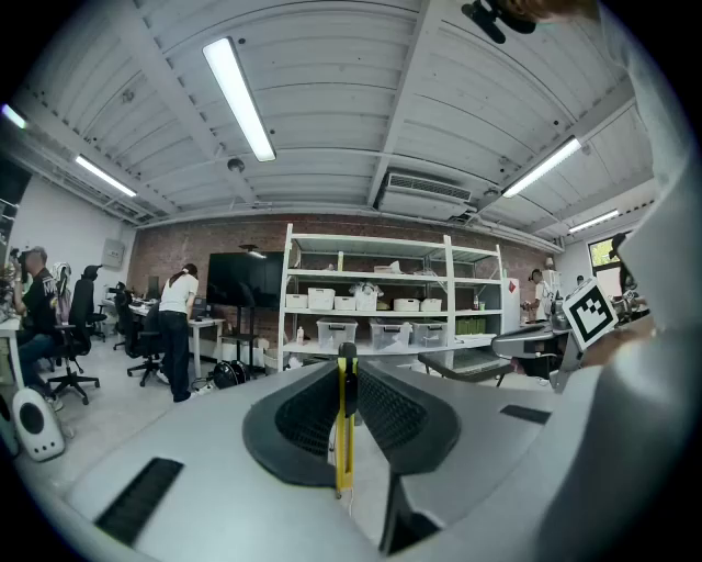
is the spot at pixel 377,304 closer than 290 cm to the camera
yes

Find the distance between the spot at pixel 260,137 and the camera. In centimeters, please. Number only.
108.5

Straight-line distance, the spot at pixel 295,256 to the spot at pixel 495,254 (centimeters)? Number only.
302.9

